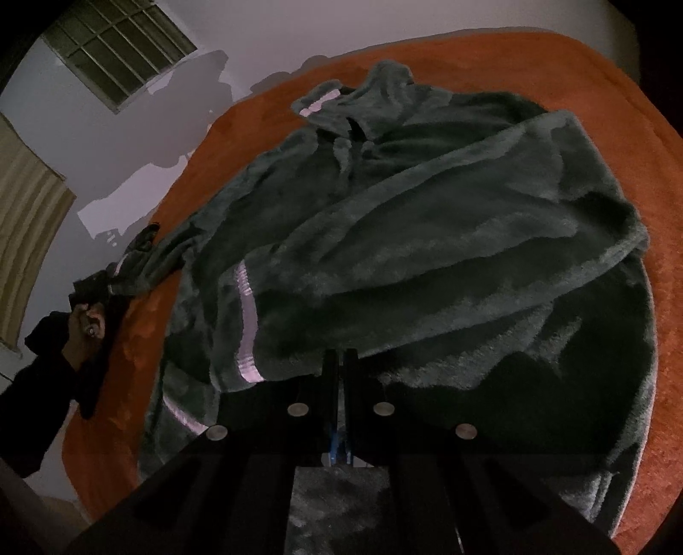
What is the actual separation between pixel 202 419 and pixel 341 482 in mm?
165

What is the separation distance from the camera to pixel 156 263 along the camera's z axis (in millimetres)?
426

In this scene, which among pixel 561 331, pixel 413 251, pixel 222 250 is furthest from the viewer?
pixel 222 250

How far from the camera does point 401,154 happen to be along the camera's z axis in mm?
271

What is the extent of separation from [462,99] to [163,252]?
56.5cm

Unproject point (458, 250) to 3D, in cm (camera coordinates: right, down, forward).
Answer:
(8.7, -2.9, 17.9)

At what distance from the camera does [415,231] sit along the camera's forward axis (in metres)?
0.20

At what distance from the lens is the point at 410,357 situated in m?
0.17

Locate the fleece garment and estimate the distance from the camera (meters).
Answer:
(427,238), 0.194 meters

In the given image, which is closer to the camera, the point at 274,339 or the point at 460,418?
the point at 460,418

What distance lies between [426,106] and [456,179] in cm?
16.0

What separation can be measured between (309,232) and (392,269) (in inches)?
3.71

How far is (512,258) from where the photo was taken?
0.16 m

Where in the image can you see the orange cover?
[598, 86]

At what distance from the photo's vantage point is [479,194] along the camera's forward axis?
192mm

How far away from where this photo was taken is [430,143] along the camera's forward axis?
0.849 ft

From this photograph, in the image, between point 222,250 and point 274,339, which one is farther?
point 222,250

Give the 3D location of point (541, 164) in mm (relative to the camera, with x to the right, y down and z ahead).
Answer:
(183, -115, 169)

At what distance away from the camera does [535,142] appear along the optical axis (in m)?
0.17
